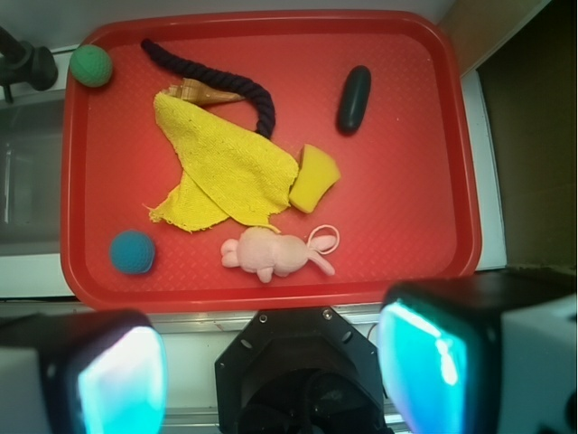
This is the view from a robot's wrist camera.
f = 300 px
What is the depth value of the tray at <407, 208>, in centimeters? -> Around 29.2 centimeters
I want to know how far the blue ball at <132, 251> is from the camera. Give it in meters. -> Around 0.261 meters
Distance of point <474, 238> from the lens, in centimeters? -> Around 27.7 centimeters
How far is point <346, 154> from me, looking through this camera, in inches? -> Around 11.7 inches
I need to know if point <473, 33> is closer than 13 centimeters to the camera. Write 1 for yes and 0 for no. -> 0
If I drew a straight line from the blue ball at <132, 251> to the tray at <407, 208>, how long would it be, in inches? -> Around 10.3 inches
